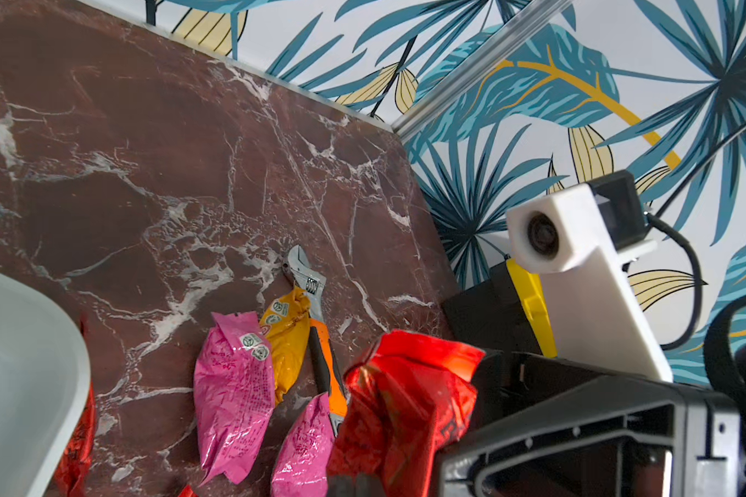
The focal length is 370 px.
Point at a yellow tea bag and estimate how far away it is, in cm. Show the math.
Location: (285, 319)
Edges: (284, 295), (286, 392)
Apparent size = sqrt((286 - 284)**2 + (392 - 295)**2) = 97 px
Physical size ~ 8.7 cm
Depth = focal length * physical size / apparent size = 370 * 8.7 / 97 = 33.2 cm
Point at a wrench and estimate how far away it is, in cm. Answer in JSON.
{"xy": [300, 274], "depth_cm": 41.0}
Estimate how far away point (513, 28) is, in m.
0.67
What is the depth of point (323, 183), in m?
0.53
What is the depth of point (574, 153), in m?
0.64
